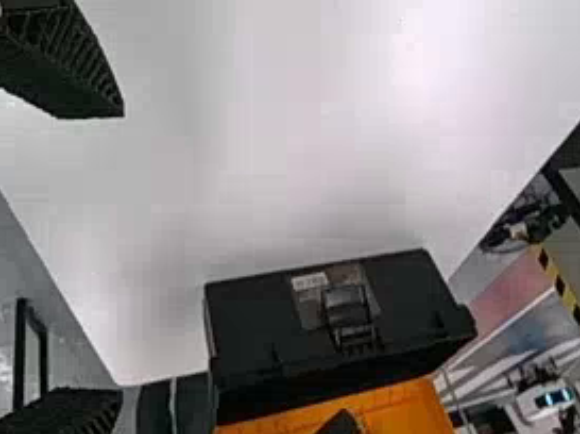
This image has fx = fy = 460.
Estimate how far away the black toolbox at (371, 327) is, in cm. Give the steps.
Actual span ≈ 34.2 cm
Edge pixels: (210, 354), (468, 311)
Span in the image = √((468 − 210)² + (354 − 311)²) = 262 px
Depth = focal length × actual span ÷ span in the image = 460 × 34.2 ÷ 262 = 60.0 cm
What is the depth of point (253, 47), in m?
0.332
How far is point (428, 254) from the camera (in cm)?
67.5
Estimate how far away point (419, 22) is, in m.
0.352
